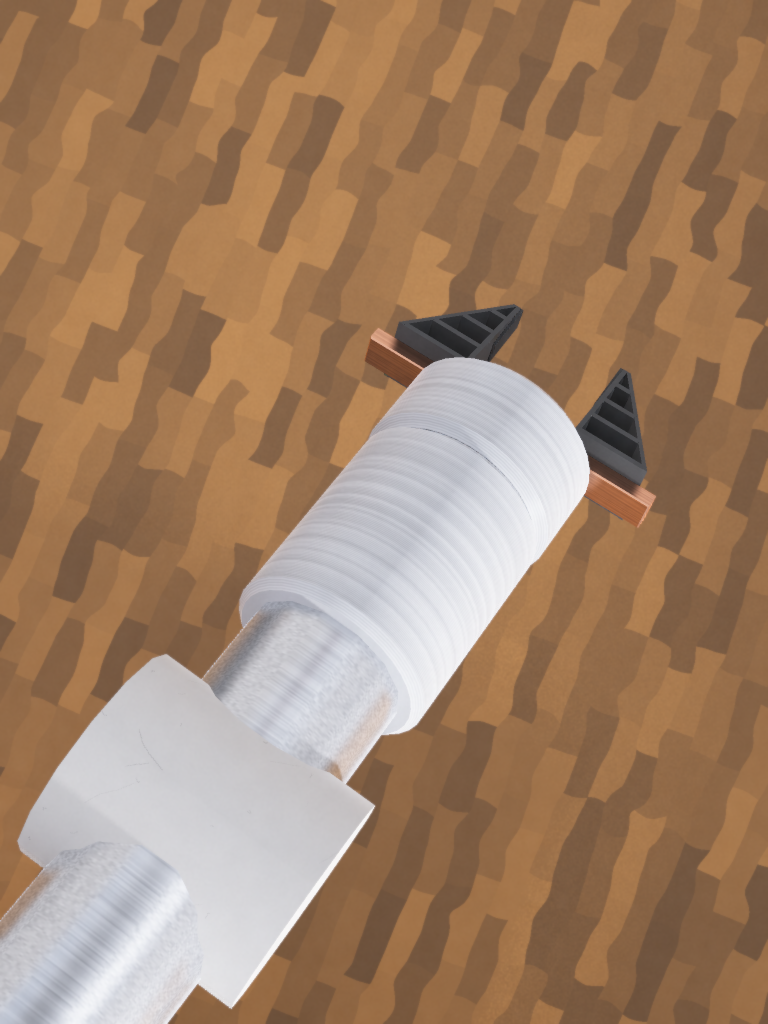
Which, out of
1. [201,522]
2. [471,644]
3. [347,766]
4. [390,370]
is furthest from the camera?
[201,522]

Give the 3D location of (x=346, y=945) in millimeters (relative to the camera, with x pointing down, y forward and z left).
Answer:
(345, 1486, 30)

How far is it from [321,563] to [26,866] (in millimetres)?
994

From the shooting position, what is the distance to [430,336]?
2.205 feet

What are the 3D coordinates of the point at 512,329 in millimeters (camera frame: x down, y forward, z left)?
(-67, 686, -47)

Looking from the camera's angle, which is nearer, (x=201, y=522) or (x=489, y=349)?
(x=489, y=349)

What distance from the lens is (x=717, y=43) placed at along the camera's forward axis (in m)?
1.630

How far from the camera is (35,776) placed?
151.1cm

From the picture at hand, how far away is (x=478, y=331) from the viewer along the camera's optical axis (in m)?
0.673

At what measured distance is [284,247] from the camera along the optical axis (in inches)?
62.80

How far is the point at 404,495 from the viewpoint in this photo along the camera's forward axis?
595mm

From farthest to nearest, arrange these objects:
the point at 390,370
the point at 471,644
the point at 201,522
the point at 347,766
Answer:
1. the point at 201,522
2. the point at 390,370
3. the point at 471,644
4. the point at 347,766

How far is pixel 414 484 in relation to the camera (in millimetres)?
598

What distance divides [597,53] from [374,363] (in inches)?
40.73

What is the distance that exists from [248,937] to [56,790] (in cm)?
6.8

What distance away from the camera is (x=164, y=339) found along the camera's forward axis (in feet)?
5.183

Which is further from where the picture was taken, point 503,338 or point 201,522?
point 201,522

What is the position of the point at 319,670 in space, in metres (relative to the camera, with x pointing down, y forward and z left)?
(0.048, 0.563, 0.019)

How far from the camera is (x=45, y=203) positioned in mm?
1602

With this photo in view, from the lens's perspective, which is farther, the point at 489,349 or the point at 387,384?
the point at 387,384

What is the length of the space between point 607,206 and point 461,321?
3.155 feet

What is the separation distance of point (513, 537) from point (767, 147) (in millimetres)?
1093

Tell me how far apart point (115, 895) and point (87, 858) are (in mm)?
15
